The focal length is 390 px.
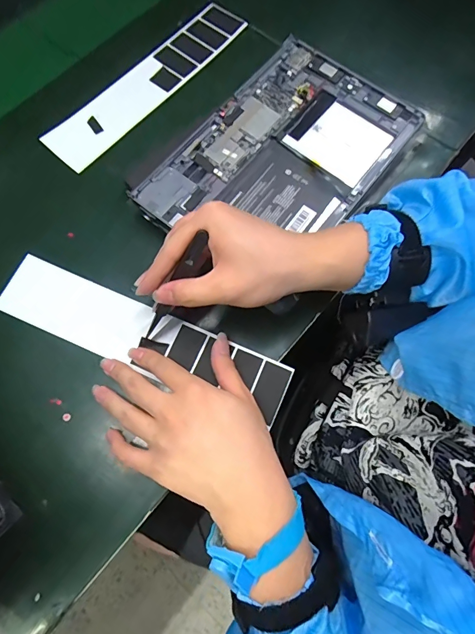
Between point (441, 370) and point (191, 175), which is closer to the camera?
point (441, 370)

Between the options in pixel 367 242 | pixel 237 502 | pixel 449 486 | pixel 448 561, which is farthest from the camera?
pixel 367 242

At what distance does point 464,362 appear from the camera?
243 mm

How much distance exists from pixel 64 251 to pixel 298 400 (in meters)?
0.31

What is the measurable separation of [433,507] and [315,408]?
19.6 centimetres

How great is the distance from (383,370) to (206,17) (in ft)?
1.45

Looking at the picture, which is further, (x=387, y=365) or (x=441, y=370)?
(x=387, y=365)

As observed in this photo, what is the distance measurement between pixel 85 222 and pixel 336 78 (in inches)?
11.55

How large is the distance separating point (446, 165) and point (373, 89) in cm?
10.8

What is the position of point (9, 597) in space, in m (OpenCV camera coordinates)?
(-0.240, 0.296, 0.407)

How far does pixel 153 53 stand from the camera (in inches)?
17.16

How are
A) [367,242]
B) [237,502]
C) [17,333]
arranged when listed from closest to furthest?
[237,502] → [367,242] → [17,333]

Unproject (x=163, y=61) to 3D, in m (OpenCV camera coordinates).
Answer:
(-0.083, -0.288, 0.435)

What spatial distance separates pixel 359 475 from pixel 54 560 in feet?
1.23

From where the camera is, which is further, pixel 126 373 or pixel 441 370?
pixel 126 373

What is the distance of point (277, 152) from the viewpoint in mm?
370

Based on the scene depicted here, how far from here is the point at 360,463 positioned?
0.30 meters

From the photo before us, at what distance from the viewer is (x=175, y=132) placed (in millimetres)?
406

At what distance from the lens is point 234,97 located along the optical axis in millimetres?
384

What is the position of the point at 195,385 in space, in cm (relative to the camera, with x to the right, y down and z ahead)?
(-3.0, 4.9, 28.0)

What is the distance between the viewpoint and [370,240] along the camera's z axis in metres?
0.29

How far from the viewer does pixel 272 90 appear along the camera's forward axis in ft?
1.28

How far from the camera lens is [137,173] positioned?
390mm
